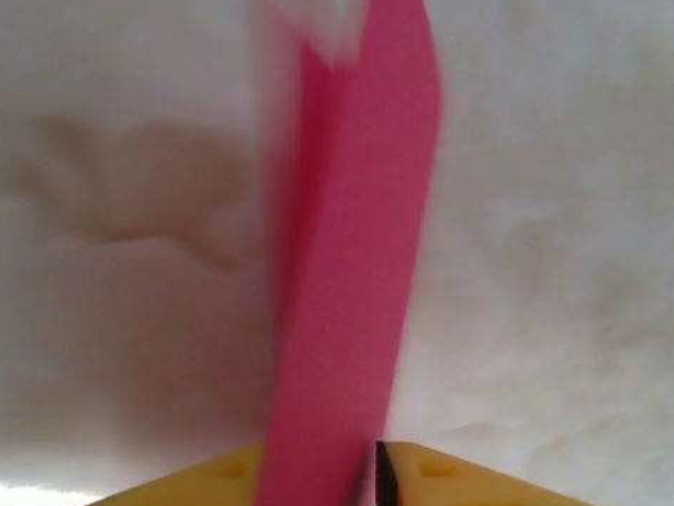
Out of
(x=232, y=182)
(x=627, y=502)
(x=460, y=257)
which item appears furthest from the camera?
(x=627, y=502)

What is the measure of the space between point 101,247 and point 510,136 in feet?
0.352

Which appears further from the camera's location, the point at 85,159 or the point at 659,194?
the point at 659,194

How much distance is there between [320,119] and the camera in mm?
124

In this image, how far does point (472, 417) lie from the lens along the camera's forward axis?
162 mm

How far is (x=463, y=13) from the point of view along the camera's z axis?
138 millimetres

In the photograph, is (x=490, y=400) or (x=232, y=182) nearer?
(x=232, y=182)

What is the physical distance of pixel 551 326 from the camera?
0.172m

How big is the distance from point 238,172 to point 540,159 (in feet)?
0.293

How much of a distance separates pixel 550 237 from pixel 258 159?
0.309 feet

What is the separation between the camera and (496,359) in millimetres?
163

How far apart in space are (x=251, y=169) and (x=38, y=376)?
0.189ft

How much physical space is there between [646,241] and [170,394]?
16.2 cm

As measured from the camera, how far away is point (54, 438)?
0.351 ft

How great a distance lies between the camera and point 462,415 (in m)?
0.160

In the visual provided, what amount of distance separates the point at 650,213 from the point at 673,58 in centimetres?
5.0

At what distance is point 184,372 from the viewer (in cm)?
11.8

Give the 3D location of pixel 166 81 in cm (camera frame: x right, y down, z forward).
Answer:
(-3.3, -3.3, 10.7)

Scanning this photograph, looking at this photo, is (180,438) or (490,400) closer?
(180,438)

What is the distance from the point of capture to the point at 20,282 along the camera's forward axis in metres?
0.100

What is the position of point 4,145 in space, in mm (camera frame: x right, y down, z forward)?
(-58, -19, 95)

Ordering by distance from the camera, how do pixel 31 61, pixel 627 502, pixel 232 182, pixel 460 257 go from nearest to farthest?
1. pixel 31 61
2. pixel 232 182
3. pixel 460 257
4. pixel 627 502

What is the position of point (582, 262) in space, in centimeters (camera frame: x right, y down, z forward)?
(7.7, 0.3, 17.5)
